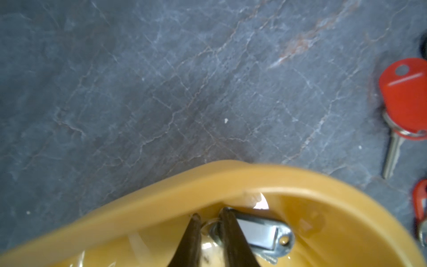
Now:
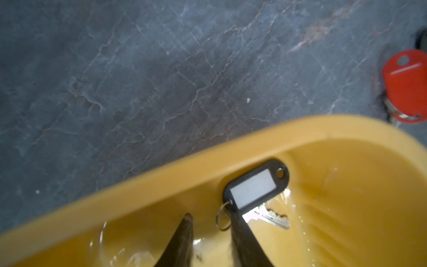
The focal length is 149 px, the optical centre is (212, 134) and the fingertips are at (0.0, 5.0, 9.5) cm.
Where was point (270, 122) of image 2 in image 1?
[250, 141]
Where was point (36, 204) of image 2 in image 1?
[27, 224]
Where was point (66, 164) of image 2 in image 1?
[52, 187]
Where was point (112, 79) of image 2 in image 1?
[91, 107]
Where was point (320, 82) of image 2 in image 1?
[305, 98]
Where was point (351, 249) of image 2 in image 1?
out of view
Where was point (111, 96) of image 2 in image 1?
[91, 123]
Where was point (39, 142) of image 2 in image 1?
[29, 168]
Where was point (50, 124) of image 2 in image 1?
[38, 151]
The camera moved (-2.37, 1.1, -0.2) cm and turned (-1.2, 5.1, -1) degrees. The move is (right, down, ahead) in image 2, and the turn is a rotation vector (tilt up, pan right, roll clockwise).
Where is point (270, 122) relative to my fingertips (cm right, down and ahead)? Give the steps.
Match in image 1: (250, 141)
Lens distortion: small
With the camera's turn undone = (250, 141) rotated by (1.2, -5.1, 1) degrees = (236, 138)
Shift in x = 236 - 270 = -34 px
Pixels from centre = 236 - 212 = 24 px
Depth = (focal length * move right - pixels from centre * move ahead) / shift = (149 * (-2.37) - 24 * (-0.2)) / (-34) = (-353.13 - (-4.8)) / (-34) = -348.33 / (-34) = 10.2 cm
Right of the camera = (x - centre x) * depth / focal length = (270 - 212) * 10.2 / 149 = 4.0 cm
Down from the camera = (y - centre y) * depth / focal length = (122 - 134) * 10.2 / 149 = -0.8 cm
From the fingertips = (right, down, depth) - fingertips = (4.0, -0.8, 10.2) - (0.0, 5.0, 9.5) = (4.0, -5.8, 0.7) cm
Would closing now pinch that exact spot? no
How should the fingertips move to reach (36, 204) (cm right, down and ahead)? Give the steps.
Match in image 1: (27, 224)
Lens distortion: small
With the camera's turn undone = (27, 224) rotated by (1.2, -5.1, 1) degrees = (-10, 227)
Shift in x = -10 - 36 = -46 px
Pixels from centre = -10 - 212 = -222 px
Depth = (focal length * move right - pixels from centre * move ahead) / shift = (149 * (-2.37) - (-222) * (-0.2)) / (-46) = (-353.13 - 44.4) / (-46) = -397.53 / (-46) = 8.6 cm
Right of the camera: about -10.2 cm
Down from the camera: about 3.8 cm
From the fingertips = (right, down, depth) - fingertips = (-10.2, 3.8, 8.6) - (0.0, 5.0, 9.5) = (-10.2, -1.2, -0.9) cm
Would closing now pinch that exact spot? no
